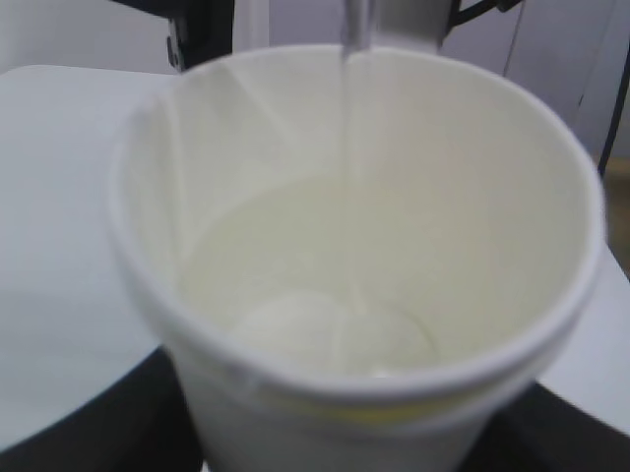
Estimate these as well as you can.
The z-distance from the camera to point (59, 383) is 20.4 centimetres.
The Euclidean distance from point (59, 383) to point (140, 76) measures 40.0 centimetres.
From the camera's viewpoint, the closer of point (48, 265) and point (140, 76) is point (48, 265).
